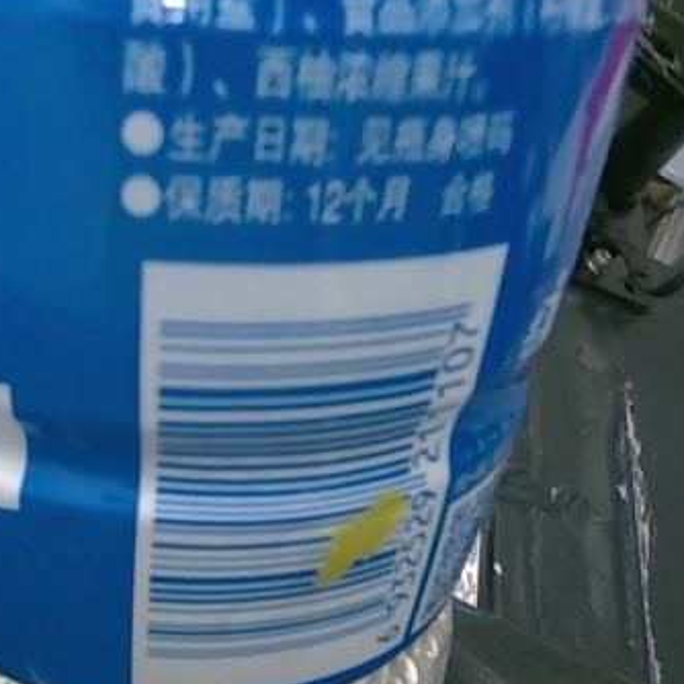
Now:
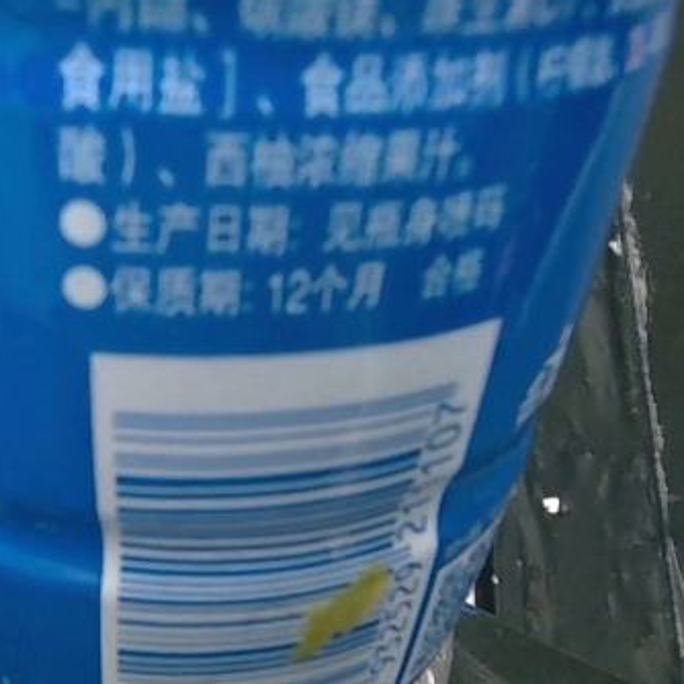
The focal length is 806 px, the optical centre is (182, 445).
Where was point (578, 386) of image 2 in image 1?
[582, 603]
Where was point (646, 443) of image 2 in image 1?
[642, 676]
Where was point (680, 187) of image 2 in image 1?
[681, 458]
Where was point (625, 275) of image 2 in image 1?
[630, 517]
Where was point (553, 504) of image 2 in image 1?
out of view
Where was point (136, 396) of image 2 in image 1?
moved
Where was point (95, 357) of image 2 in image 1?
moved
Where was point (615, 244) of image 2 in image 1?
[622, 488]
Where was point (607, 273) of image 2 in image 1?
[614, 510]
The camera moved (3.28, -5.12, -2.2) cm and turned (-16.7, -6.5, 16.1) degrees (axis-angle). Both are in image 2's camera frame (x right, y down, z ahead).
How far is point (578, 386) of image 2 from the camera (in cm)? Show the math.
Same point in image 1: (582, 603)
Lens distortion: small
Corrected for the turn = (582, 603) rotated by (16.7, 6.5, -16.1) degrees = (703, 232)
Disparity in y = 232 - 386 = -154 px
Pixels from centre = 232 - 445 = -213 px
Depth = (focal length * move down - pixels from centre * move ahead) / disparity = (806 * (-5.12) - (-213) * (-2.2)) / (-154) = (-4126.72 - 468.6) / (-154) = -4595.32 / (-154) = 29.8 cm
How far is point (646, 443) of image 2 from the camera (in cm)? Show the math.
Same point in image 1: (642, 676)
Lens distortion: small
Corrected for the turn = (642, 676) rotated by (16.7, 6.5, -16.1) degrees = (779, 290)
Disparity in y = 290 - 443 = -153 px
Pixels from centre = 290 - 445 = -155 px
Depth = (focal length * move down - pixels from centre * move ahead) / disparity = (806 * (-5.12) - (-155) * (-2.2)) / (-153) = (-4126.72 - 341) / (-153) = -4467.72 / (-153) = 29.2 cm
